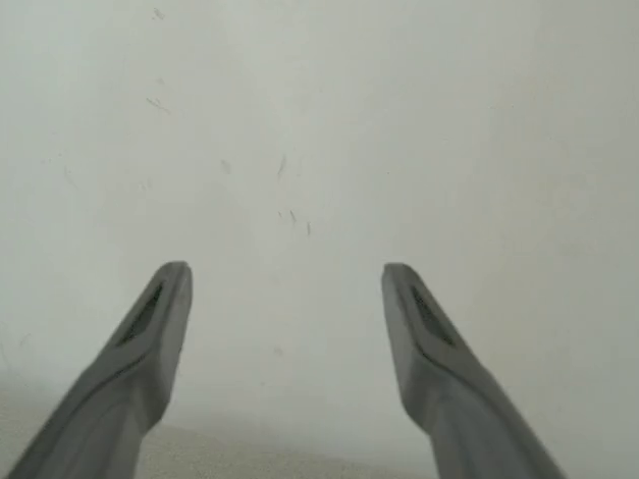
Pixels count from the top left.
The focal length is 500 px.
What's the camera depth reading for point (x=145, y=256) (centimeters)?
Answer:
~58.1 cm.
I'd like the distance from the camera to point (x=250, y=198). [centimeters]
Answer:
~54.0 cm.
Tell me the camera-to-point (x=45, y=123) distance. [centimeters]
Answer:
~55.7 cm.
